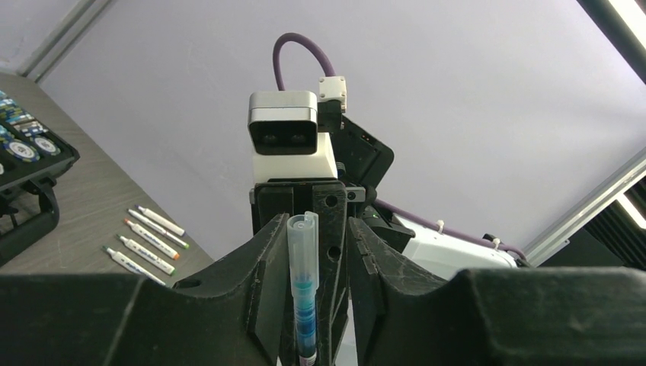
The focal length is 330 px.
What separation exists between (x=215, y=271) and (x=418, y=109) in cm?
67.5

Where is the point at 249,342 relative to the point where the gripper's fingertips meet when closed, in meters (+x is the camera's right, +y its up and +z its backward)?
(-0.013, -0.015, 0.081)

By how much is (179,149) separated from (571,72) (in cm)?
84.0

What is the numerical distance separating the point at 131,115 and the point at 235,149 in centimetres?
22.9

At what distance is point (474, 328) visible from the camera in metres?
0.032

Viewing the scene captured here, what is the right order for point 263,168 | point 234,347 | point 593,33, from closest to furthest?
1. point 234,347
2. point 263,168
3. point 593,33

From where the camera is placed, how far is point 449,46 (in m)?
0.672

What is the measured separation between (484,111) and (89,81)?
83.1 centimetres

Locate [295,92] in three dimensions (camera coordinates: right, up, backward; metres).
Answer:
(-0.016, 0.056, -0.200)

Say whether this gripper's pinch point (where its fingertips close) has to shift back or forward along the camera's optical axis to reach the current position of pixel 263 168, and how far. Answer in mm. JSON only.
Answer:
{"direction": "forward", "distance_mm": 77}

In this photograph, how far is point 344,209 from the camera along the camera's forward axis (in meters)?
0.208

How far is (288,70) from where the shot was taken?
0.681 meters

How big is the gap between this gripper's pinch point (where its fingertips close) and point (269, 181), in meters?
0.087

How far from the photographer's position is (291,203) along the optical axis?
0.685 ft

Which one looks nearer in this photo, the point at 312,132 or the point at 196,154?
the point at 312,132

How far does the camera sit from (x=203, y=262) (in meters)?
0.667

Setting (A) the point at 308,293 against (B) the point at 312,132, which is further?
(B) the point at 312,132

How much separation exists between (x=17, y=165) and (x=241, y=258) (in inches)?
18.55

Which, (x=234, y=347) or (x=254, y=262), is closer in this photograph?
(x=234, y=347)

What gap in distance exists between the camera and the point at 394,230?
1.085 ft

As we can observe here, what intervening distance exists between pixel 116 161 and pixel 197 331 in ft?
2.570

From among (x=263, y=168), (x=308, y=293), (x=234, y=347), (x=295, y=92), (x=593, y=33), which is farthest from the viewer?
(x=593, y=33)

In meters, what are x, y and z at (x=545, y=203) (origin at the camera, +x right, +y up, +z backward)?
(0.496, -0.042, -0.725)

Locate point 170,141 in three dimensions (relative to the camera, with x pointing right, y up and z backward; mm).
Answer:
(-325, 93, -699)

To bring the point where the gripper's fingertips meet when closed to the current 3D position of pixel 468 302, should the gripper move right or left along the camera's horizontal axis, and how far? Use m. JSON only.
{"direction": "right", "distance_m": 0.017}

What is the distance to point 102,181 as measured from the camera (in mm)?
596

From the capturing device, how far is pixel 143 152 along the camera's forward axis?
0.701 m
